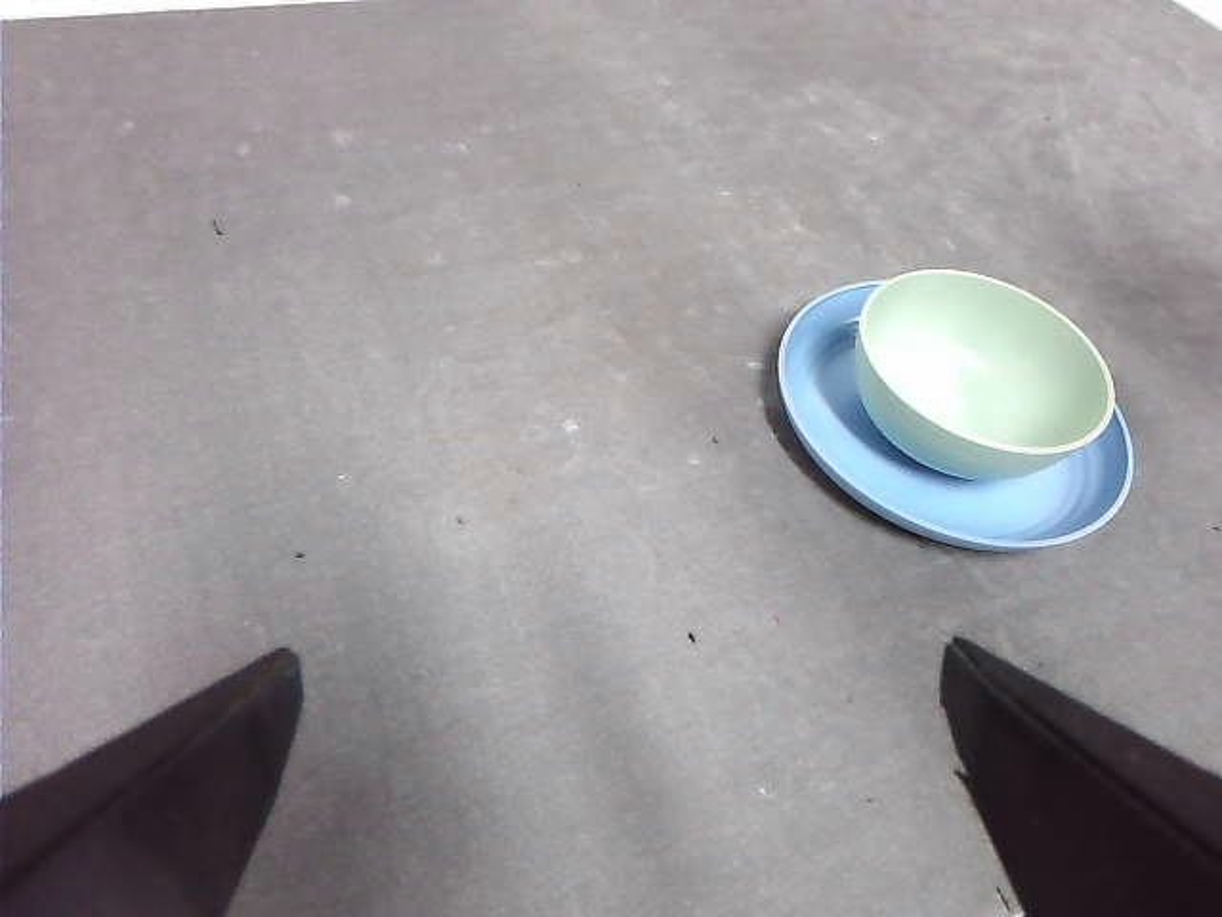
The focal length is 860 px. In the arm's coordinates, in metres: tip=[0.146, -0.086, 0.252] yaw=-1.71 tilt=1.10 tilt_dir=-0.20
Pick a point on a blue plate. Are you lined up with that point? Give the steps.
Blue plate: pixel (1058, 505)
Spot straight below the gripper: below the picture
Offset right in the picture ≈ 0.261 m
Offset up in the picture ≈ 0.236 m
Picture right, in the arm's axes = (cos(yaw), sin(yaw)) = (cos(-1.71), sin(-1.71)) = (-0.139, -0.990)
Picture up, in the arm's axes = (-sin(yaw), cos(yaw)) = (0.990, -0.139)
Move = offset right × picture right + offset up × picture up = 0.261 × (-0.139, -0.990) + 0.236 × (0.990, -0.139) = (0.197, -0.291) m
New position = tip + move = (0.146, -0.086) + (0.197, -0.291) = (0.343, -0.377) m
Distance to move = √(0.197² + (-0.291)²) = 0.351 m
Lined up (within 0.02 m)? 0.351 ≥ 0.02, so no
